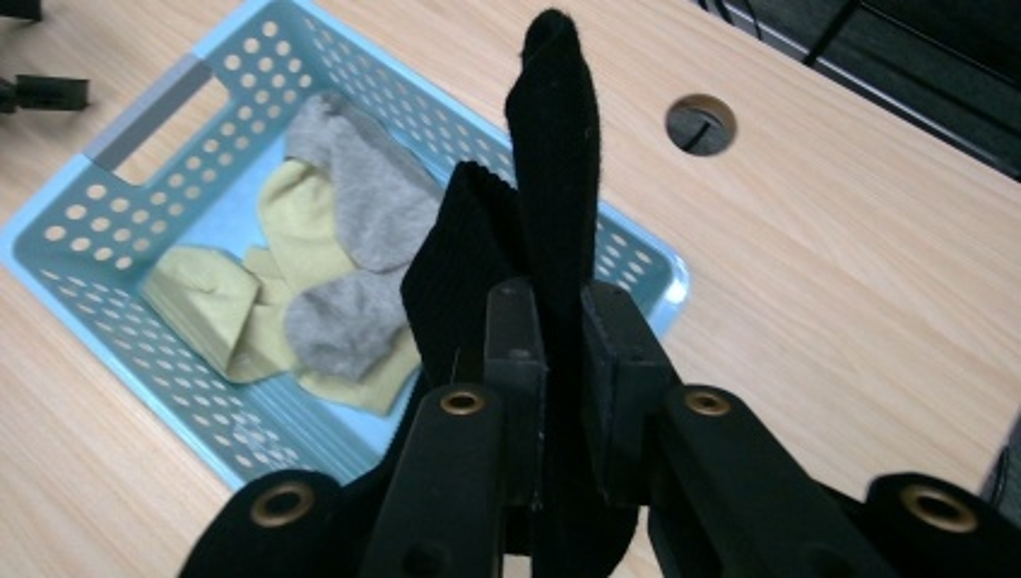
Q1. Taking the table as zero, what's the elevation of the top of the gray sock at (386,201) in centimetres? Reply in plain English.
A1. Its top is 2.6cm up.

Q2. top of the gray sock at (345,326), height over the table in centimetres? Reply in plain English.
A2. It reaches 3.7cm.

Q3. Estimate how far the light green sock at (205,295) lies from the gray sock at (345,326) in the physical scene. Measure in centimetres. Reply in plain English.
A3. roughly 10.3cm

